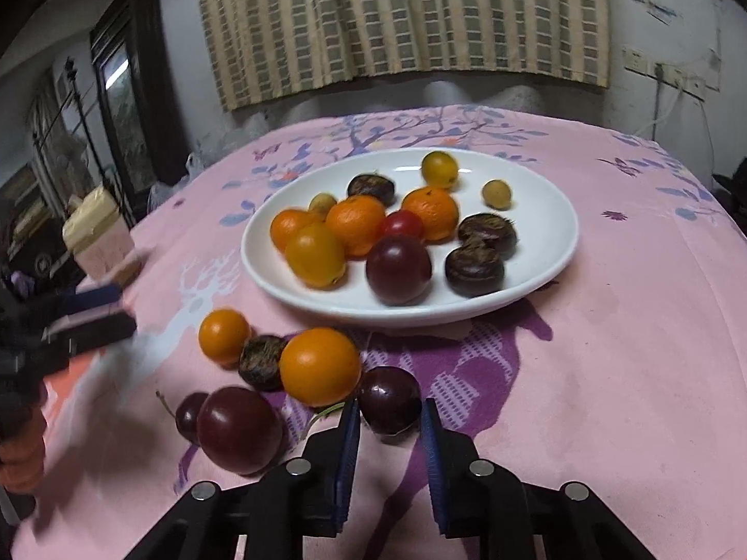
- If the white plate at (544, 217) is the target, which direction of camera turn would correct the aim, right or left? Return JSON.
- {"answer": "right"}
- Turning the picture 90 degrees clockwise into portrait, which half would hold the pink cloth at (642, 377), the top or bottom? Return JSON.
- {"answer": "bottom"}
